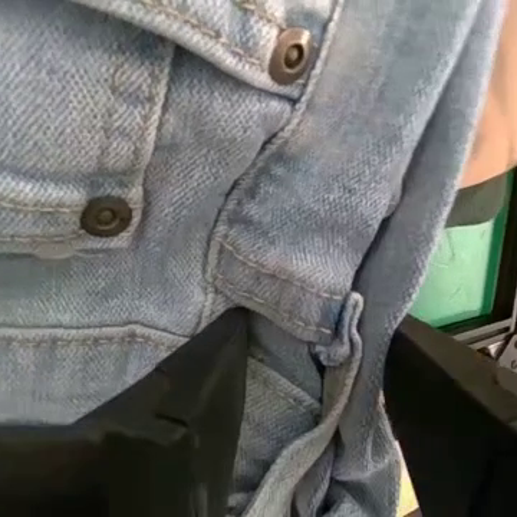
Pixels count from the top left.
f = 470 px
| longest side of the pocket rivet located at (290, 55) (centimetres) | 1.2 |
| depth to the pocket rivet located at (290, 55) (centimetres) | 9.8 |
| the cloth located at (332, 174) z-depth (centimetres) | 10.1 |
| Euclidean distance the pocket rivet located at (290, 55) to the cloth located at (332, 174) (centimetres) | 2.7 |
